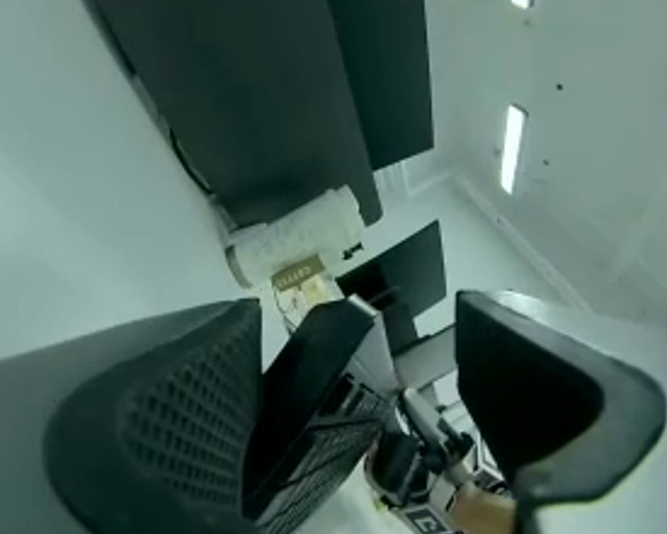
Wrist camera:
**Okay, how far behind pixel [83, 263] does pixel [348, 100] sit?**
10.2 inches, approximately.

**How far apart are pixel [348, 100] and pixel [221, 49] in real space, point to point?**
Estimated: 7.4 inches.

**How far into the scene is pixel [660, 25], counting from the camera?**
Depth: 62.8 inches.

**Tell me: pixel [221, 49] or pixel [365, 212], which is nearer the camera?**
Pixel [221, 49] is the nearer one.

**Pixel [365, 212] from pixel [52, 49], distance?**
Around 21.3 inches.

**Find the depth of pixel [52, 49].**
It's 8.2 inches away.

